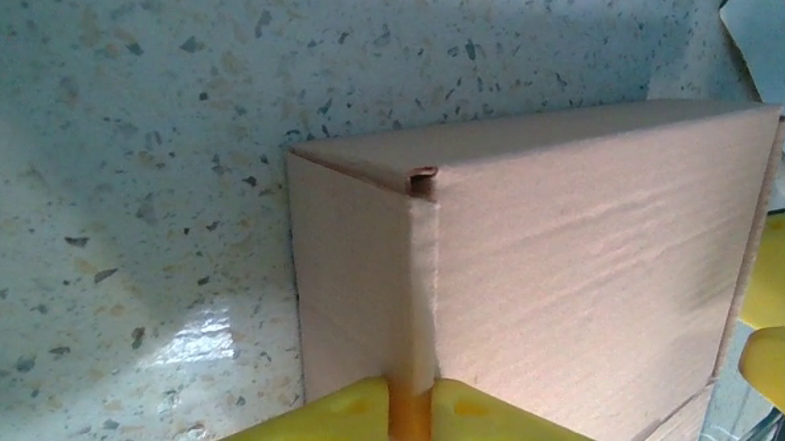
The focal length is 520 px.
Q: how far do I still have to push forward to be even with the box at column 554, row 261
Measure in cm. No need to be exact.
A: 2 cm
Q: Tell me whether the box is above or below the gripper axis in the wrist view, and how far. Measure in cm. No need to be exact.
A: 2 cm up
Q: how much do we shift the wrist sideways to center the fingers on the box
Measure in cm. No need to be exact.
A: 3 cm right
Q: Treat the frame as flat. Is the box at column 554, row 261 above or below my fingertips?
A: above
